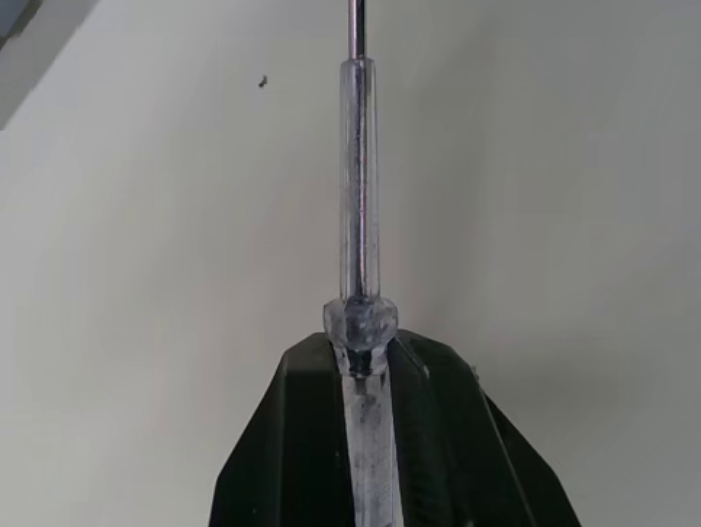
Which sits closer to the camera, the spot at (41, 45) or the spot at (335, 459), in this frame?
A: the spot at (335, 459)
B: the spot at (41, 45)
A
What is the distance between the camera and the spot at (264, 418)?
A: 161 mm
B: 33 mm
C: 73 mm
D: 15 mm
C
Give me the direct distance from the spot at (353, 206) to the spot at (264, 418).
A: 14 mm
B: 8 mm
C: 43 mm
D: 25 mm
C
